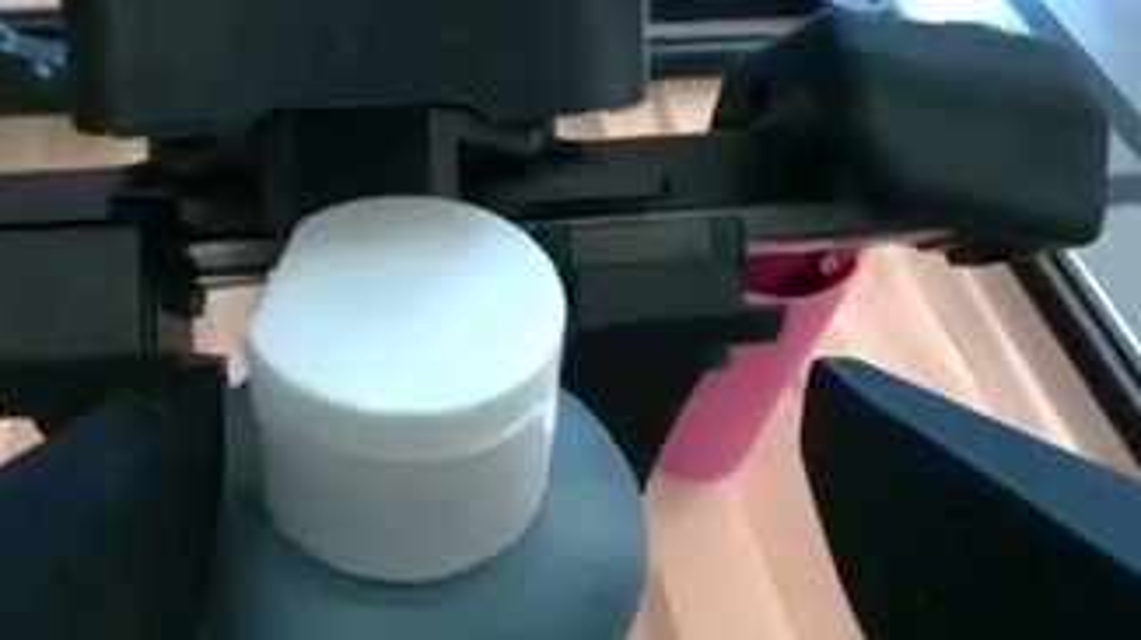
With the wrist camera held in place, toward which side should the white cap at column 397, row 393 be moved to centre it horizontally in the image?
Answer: right
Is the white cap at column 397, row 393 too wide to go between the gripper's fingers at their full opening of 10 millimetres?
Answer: Yes.
